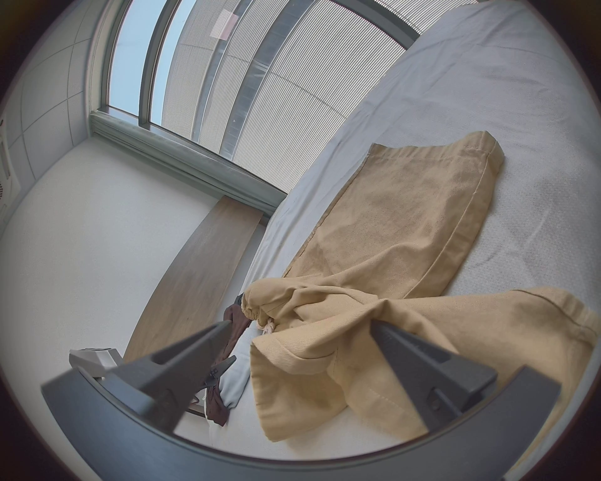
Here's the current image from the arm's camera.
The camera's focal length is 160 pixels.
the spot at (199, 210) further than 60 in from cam Nope
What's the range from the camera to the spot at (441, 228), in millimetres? 92 mm, roughly.
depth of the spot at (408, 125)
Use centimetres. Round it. Around 20 cm.
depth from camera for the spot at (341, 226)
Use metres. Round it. The depth is 0.23 m.
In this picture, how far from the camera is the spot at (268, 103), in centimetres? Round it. Looks like 92 cm.
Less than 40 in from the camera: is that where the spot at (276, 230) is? Yep
